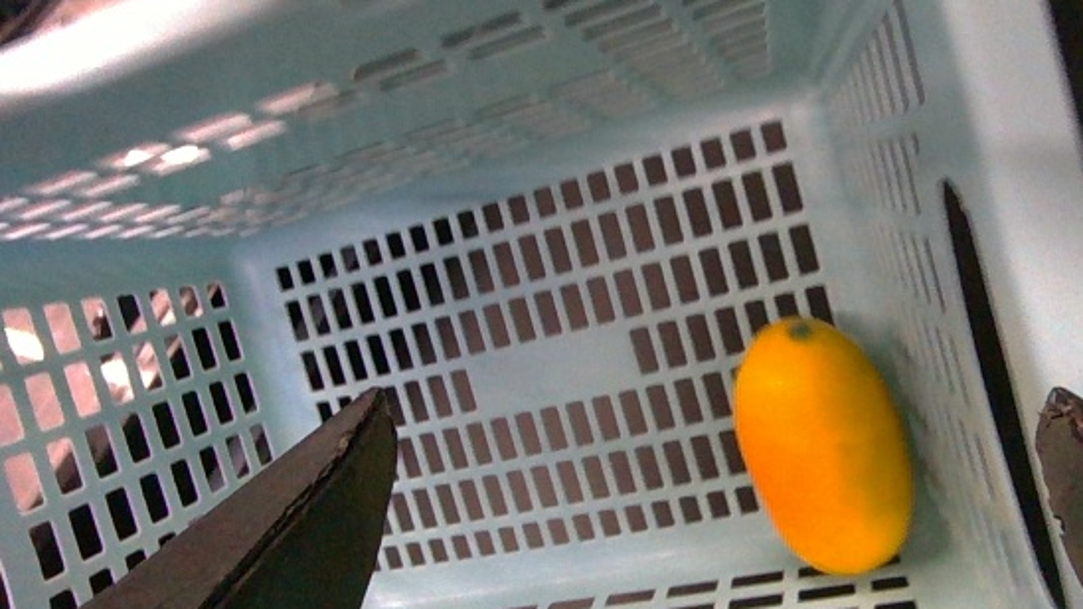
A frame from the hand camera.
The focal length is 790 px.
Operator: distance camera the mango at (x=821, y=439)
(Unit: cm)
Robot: It's roughly 30.2 cm from the lens.
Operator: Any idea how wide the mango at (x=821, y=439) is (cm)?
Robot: It's about 6.6 cm across.
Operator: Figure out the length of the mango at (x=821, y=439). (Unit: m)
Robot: around 0.105 m
